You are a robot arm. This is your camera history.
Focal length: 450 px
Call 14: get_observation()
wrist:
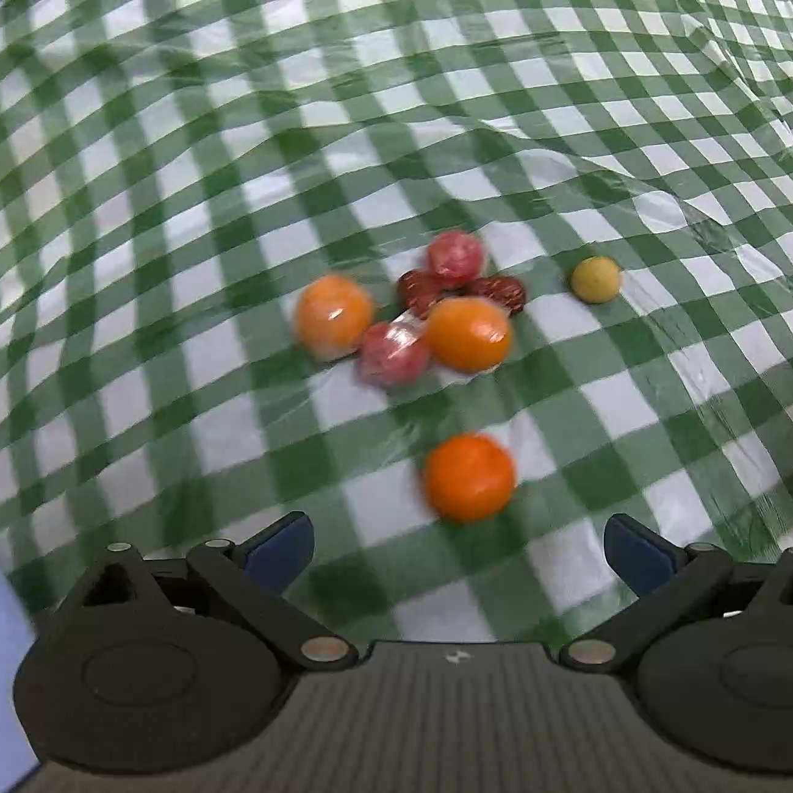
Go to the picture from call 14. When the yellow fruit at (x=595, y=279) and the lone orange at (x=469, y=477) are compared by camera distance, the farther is the yellow fruit.
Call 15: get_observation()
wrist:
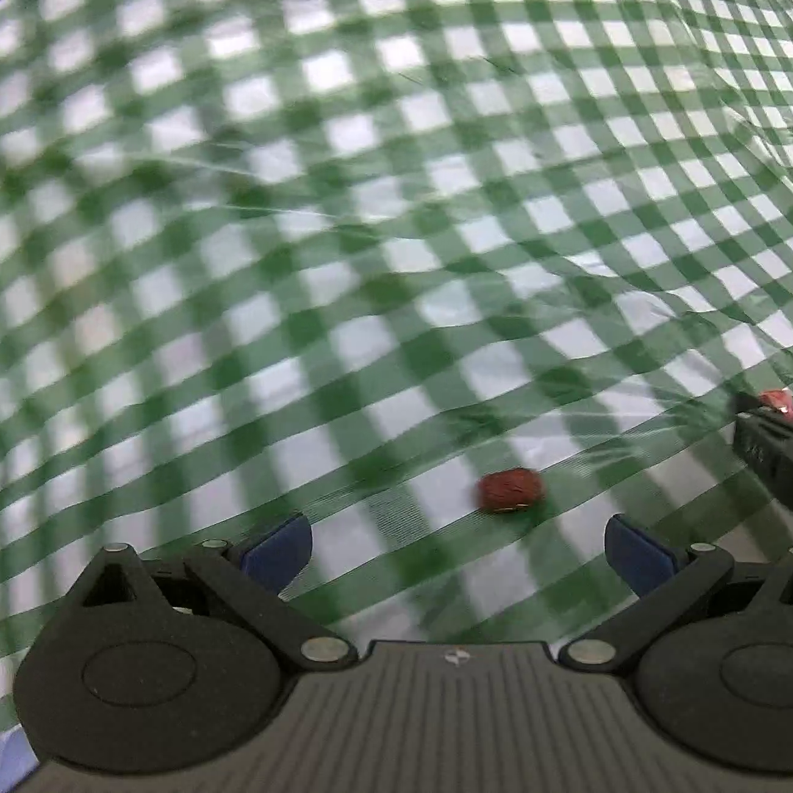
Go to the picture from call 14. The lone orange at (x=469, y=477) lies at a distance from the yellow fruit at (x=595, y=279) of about one hundred thirty-four millimetres.
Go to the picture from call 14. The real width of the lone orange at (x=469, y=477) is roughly thirty-nine millimetres.
